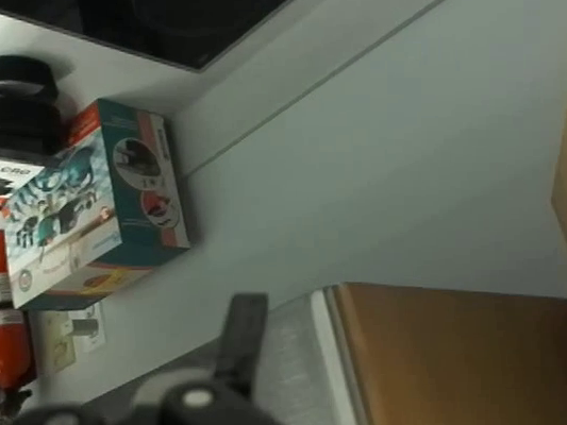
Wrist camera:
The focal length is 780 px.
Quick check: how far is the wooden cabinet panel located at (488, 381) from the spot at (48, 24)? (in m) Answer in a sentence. The actual distance between the wooden cabinet panel located at (488, 381) and the spot at (48, 24) is close to 0.840 meters.
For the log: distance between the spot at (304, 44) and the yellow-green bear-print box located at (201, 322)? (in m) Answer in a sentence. The camera can't see the yellow-green bear-print box from here.
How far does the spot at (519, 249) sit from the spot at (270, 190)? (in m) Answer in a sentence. The distance from the spot at (270, 190) to the spot at (519, 249) is 0.430 meters.
